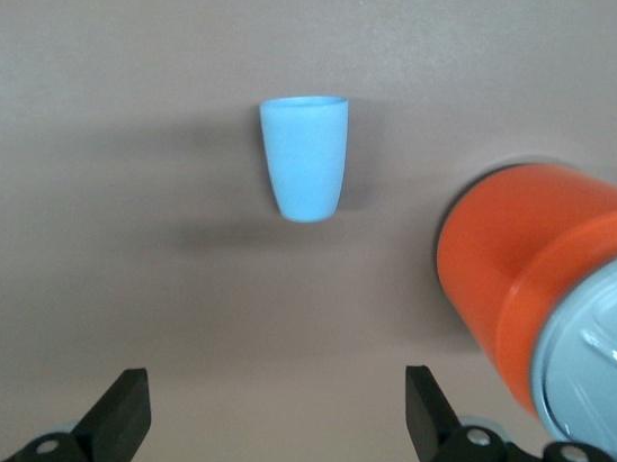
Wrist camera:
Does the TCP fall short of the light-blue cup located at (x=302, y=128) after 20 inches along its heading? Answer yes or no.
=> No.
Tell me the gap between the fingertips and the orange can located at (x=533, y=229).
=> About 9.0 inches.
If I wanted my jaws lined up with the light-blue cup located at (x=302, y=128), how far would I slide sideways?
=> Right: 0.4 inches.
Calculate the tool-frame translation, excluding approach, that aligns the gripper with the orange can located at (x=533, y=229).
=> Right: 6.8 inches, then up: 1.3 inches.
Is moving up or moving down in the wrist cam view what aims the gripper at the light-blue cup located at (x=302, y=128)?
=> Up.
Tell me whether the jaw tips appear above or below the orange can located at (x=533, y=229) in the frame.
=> Below.
